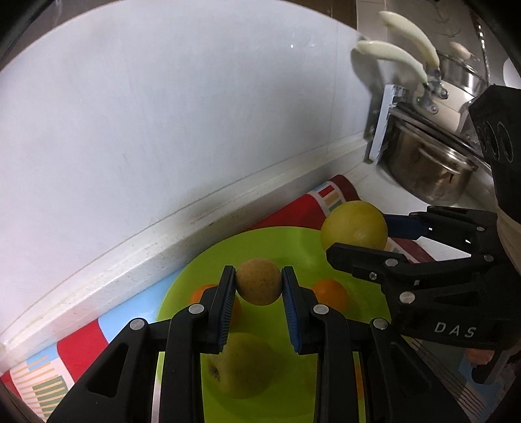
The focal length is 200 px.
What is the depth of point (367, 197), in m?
0.273
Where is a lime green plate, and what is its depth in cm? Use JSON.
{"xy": [293, 241], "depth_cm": 19.9}
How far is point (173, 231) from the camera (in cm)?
17.3
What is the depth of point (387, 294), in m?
0.078
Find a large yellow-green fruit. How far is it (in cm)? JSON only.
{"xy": [241, 364], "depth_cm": 9.5}
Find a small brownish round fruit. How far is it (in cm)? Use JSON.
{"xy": [259, 281], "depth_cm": 10.4}
